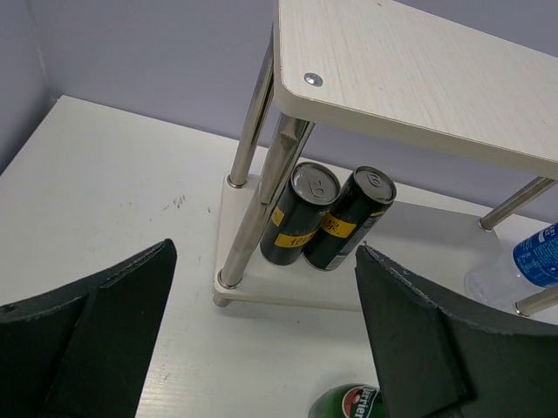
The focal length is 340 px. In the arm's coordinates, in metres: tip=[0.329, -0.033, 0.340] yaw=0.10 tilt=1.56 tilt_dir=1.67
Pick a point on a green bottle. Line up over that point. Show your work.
Green bottle: pixel (347, 401)
Where the gripper would land: (189, 394)
Offset right in the image ≈ 0.151 m
Offset up in the image ≈ -0.012 m
Image right, in the arm's axes = (cos(yaw), sin(yaw)) = (cos(0.10), sin(0.10)) = (0.995, 0.100)
Image up, in the arm's axes = (-sin(yaw), cos(yaw)) = (-0.100, 0.995)
Move = offset right · image right + offset up · image up = 0.151 · (0.995, 0.100) + (-0.012) · (-0.100, 0.995) = (0.151, 0.003) m
Goal = tip + move = (0.329, -0.033) + (0.151, 0.003) = (0.480, -0.030) m
Length of the move = √(0.151² + 0.003²) = 0.151 m
Lined up before moving (within 0.02 m)? 0.151 ≥ 0.02, so no
